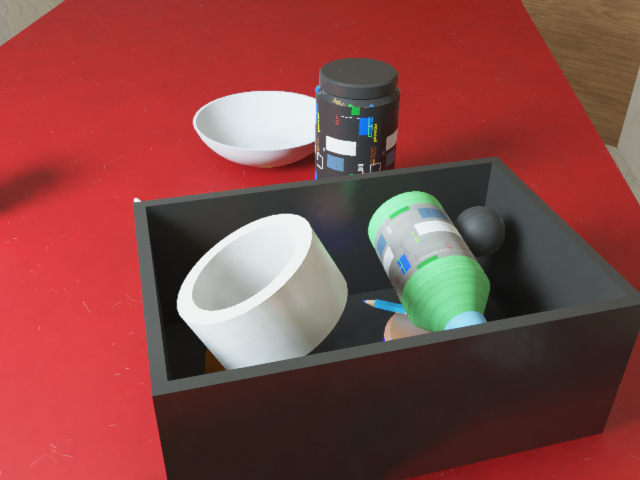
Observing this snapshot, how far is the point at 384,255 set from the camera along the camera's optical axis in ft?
1.698

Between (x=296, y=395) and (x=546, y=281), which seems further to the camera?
(x=546, y=281)

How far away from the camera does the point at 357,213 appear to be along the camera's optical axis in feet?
1.857

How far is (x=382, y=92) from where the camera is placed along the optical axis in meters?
0.644

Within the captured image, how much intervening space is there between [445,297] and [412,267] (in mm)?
33

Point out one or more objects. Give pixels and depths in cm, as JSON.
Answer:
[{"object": "ball", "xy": [481, 230], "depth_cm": 52.3}, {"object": "bowl", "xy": [259, 127], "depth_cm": 88.4}]

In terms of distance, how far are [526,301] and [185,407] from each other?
0.303 metres

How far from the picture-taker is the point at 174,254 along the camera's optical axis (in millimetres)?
540

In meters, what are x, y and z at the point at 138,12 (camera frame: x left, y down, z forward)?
(0.349, -0.437, 1.326)

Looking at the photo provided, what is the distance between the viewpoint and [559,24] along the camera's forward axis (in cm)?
261.0

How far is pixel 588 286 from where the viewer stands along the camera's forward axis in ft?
1.536

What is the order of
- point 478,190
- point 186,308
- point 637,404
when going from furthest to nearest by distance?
point 478,190, point 637,404, point 186,308

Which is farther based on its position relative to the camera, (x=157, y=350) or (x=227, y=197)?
(x=227, y=197)

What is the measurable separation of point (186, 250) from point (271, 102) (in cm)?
39.9

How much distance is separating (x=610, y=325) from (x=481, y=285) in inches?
3.42

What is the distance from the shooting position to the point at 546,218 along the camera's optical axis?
1.662 feet

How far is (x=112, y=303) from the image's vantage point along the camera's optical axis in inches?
23.82

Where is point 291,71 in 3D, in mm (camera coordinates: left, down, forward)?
(44, -262, 1075)
